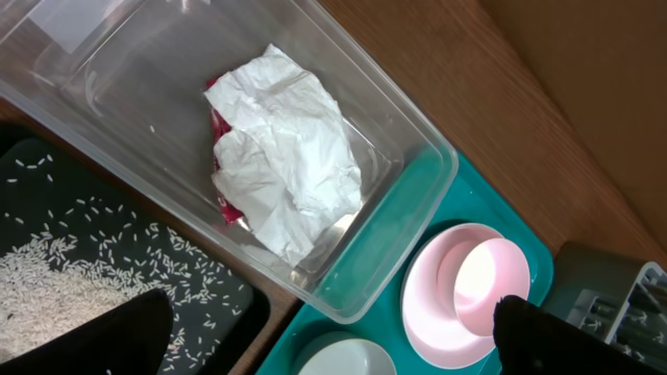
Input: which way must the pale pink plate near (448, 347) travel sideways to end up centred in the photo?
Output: left
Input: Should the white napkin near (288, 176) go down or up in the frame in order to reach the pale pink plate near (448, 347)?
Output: down
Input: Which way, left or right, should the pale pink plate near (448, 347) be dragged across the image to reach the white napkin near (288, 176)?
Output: left
